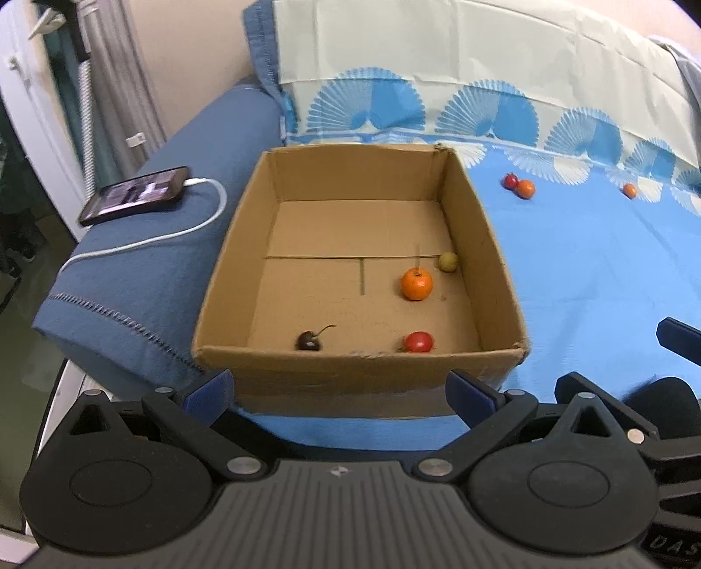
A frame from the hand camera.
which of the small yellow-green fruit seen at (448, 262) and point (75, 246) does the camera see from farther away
point (75, 246)
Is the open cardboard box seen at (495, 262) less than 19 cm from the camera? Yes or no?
No
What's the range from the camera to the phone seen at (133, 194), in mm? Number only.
335
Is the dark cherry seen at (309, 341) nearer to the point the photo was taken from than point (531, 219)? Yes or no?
Yes
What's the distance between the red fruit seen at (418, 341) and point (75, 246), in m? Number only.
1.162
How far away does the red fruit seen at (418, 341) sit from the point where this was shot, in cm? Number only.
32.8
